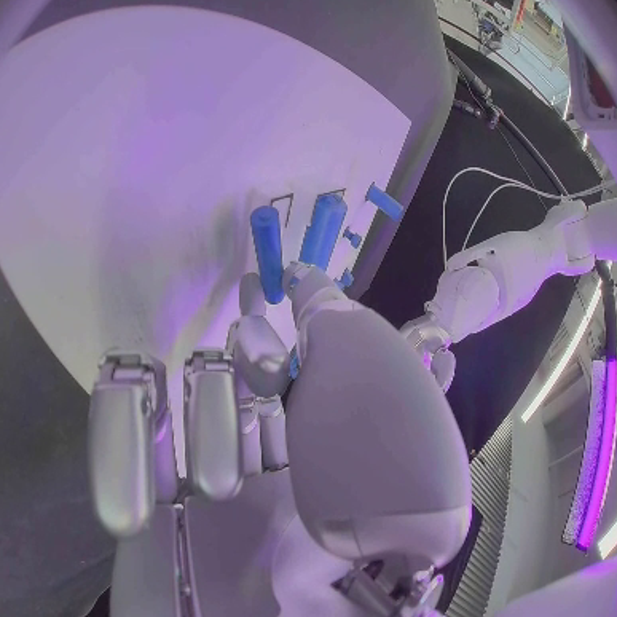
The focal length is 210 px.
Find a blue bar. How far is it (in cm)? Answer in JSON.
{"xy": [327, 216], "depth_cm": 12.7}
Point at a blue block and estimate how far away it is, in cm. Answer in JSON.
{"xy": [386, 203], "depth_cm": 20.2}
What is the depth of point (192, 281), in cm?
10.3
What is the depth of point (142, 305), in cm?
8.4
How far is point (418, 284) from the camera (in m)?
0.68
